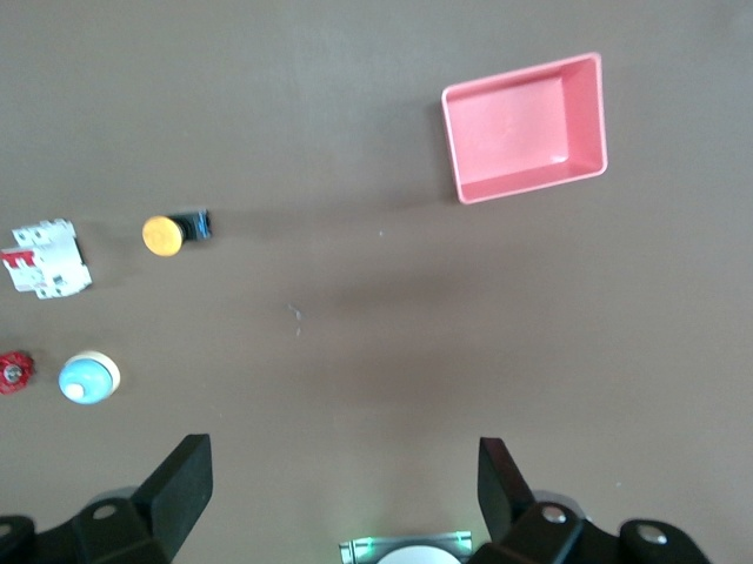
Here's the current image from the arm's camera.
[request] how far away is the yellow button from the gripper's fingertips in x, y and z? use cm and camera axes x right, y up, z backward, measuring from the fingertips.
[reply] [-19.5, 10.9, -28.0]
